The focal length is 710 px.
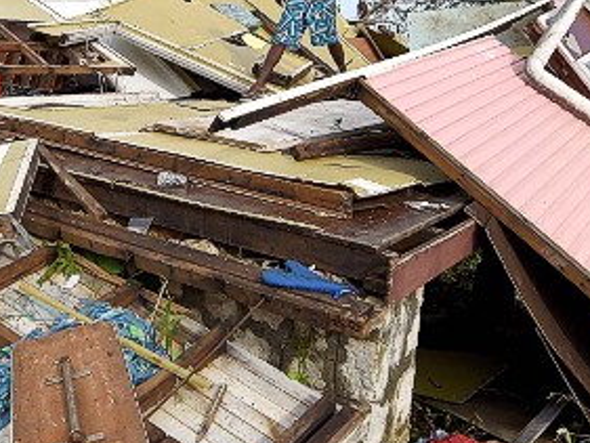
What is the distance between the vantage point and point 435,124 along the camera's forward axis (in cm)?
496

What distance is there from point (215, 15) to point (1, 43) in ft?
13.7

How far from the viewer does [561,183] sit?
520cm

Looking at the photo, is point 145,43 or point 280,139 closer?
point 280,139

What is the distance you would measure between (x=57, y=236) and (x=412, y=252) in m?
2.41

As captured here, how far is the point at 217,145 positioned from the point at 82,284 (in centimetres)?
154

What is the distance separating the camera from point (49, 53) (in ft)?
31.5

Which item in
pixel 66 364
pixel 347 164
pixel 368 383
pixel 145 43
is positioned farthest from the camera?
pixel 145 43

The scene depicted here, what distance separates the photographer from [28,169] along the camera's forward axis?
4.82 meters

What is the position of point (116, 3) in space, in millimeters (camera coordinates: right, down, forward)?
(-3046, -3709, 11703)

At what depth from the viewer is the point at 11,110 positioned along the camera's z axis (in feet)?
22.0

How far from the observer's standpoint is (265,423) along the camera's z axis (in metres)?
3.86

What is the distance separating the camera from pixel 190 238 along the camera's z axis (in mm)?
4689

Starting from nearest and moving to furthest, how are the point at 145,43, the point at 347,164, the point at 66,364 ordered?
the point at 66,364
the point at 347,164
the point at 145,43

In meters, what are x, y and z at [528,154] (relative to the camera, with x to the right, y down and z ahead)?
(1.50, -0.46, 5.34)

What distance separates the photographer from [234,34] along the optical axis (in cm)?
1178

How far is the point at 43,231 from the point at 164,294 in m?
1.09

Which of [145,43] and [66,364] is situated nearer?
[66,364]

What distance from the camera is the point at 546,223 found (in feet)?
15.3

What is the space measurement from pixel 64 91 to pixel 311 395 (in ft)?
23.1

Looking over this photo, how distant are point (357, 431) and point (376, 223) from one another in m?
1.20

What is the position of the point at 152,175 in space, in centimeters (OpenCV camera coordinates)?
(-105, -34, 506)

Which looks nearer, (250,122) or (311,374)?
(311,374)
